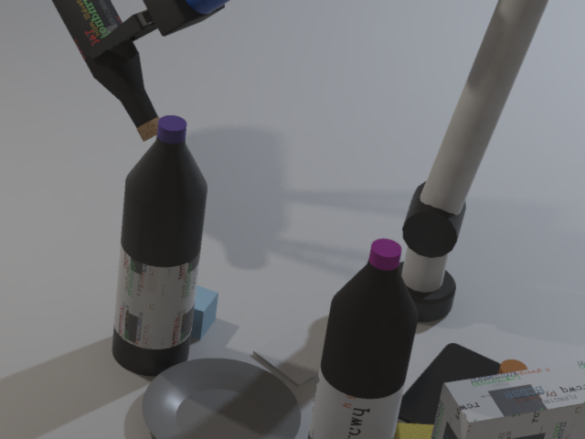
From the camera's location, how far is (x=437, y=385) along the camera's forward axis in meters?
2.01

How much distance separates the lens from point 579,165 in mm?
2433

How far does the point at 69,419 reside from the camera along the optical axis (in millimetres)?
1899

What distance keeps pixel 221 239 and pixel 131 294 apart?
0.986 ft

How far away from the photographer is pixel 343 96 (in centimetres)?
250.6

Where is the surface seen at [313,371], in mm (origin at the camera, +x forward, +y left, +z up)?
(2004, -25, -174)

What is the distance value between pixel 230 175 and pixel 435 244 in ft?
1.23

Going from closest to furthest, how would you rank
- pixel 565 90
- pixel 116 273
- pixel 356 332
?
1. pixel 356 332
2. pixel 116 273
3. pixel 565 90

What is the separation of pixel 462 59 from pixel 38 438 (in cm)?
103.9

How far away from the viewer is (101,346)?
200.3 centimetres

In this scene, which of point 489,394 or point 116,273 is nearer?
point 489,394

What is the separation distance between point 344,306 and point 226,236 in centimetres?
50.8

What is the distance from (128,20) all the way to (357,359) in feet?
1.59

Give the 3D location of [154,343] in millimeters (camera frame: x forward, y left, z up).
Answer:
(1943, 153, -137)

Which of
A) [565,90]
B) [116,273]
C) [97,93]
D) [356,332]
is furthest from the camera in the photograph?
[565,90]

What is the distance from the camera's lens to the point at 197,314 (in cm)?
201.2

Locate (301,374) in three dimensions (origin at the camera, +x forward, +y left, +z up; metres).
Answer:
(1.997, -0.010, -0.176)

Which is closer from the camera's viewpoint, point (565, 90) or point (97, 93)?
point (97, 93)

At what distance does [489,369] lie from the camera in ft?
6.69

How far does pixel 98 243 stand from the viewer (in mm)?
2157

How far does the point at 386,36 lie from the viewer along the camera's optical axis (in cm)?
266.2

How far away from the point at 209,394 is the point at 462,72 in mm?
842
